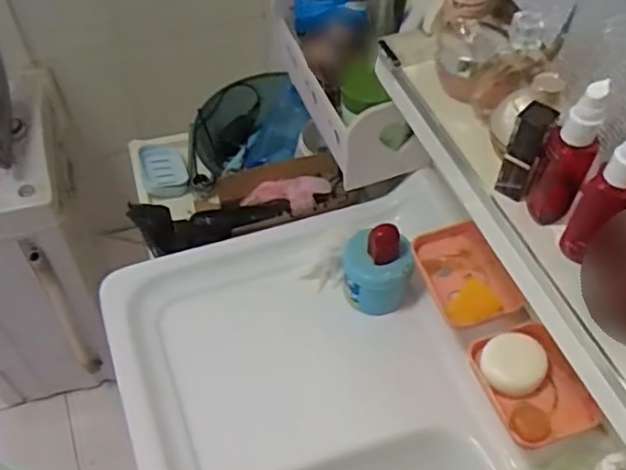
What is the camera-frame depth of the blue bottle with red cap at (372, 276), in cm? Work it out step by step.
Edge pixels: (380, 224), (380, 315)
True size across the line of sight ≈ 11.2 cm
Size in pixels = 315 − 224 = 91 px
Focal length ≈ 630 px
Depth = focal length × true size ÷ size in pixels = 630 × 11.2 ÷ 91 = 77.5 cm
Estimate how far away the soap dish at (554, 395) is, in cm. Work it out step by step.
Edge pixels: (511, 329), (574, 435)
True size across the line of sight ≈ 12.2 cm
Size in pixels = √((574 − 511)² + (435 − 329)²) = 123 px
Depth = focal length × true size ÷ size in pixels = 630 × 12.2 ÷ 123 = 62.5 cm
